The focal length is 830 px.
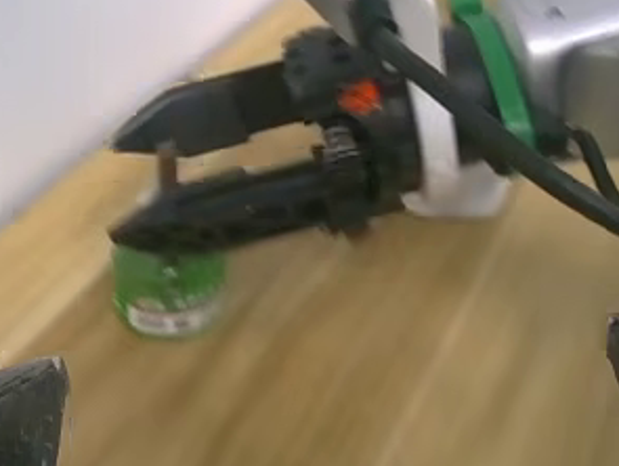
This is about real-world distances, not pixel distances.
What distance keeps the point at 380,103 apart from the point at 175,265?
0.099 m

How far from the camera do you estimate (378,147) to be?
0.272 m

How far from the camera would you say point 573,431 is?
0.314 m

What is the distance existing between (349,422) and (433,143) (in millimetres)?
111

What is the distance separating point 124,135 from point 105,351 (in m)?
0.086

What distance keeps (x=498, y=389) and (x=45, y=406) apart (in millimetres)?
258

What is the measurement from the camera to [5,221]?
1.235 feet

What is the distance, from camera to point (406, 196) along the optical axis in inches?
11.17

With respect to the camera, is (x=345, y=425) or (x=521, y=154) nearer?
(x=521, y=154)

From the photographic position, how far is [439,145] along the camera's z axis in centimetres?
26.7

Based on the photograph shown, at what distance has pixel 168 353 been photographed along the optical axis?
32.9 centimetres

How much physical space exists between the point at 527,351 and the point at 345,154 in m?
0.129

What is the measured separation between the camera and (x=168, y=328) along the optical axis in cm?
32.7

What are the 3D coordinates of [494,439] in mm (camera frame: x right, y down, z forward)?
(69, 78, 308)

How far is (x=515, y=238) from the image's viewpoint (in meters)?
0.394

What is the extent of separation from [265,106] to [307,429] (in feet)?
0.395

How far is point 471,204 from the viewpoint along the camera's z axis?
0.979ft

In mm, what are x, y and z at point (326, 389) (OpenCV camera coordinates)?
(6, 61, 320)

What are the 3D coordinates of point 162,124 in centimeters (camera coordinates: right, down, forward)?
(-5.5, -4.0, 30.8)
